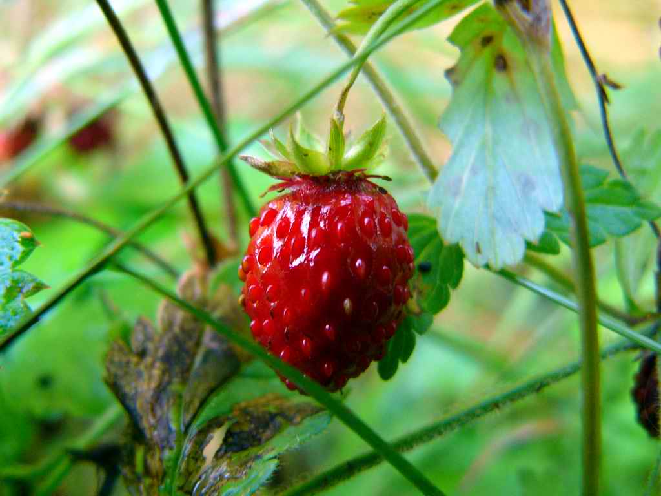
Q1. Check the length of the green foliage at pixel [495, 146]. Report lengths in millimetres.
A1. ~17 millimetres

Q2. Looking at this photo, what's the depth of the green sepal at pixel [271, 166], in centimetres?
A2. ~6.0 centimetres

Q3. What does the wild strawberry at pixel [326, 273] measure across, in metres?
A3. ~0.011 metres

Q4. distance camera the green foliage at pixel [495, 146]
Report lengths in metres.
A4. ~0.060 metres

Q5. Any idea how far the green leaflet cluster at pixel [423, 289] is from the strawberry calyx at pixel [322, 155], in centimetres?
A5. ~1.2 centimetres

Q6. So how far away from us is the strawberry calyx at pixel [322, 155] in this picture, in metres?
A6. ~0.060 metres

